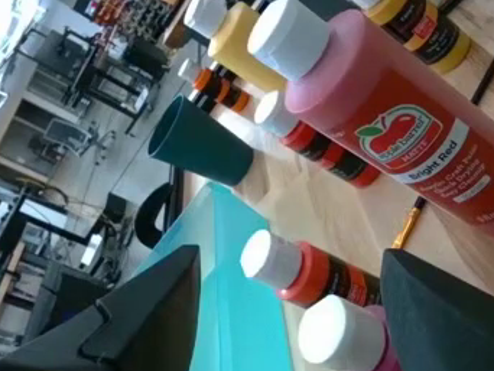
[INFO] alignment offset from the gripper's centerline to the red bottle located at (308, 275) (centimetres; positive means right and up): (1.7, -6.7)
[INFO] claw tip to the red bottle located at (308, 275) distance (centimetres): 13.6
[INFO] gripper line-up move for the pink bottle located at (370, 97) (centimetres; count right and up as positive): (3.4, 2.9)
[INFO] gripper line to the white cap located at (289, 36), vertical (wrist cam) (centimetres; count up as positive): 5.1
